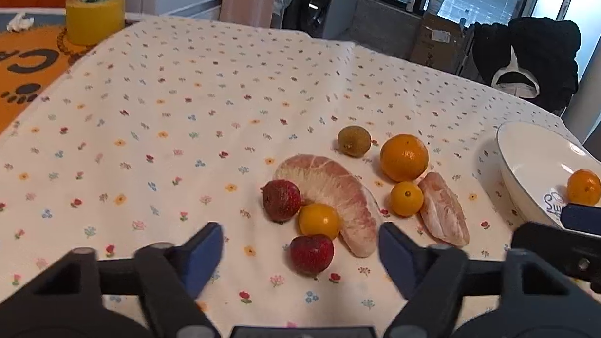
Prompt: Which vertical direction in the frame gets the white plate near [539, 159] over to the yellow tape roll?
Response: up

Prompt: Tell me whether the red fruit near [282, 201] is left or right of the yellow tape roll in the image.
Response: right

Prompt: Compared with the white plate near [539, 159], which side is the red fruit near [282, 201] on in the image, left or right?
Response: left

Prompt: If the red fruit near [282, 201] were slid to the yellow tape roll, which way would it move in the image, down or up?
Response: up

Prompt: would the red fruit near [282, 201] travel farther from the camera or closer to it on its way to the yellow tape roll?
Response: farther

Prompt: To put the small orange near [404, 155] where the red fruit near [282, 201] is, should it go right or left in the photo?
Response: left

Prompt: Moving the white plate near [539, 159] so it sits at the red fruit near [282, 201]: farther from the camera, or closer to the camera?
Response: closer

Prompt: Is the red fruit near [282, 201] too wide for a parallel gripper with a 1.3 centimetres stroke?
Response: Yes

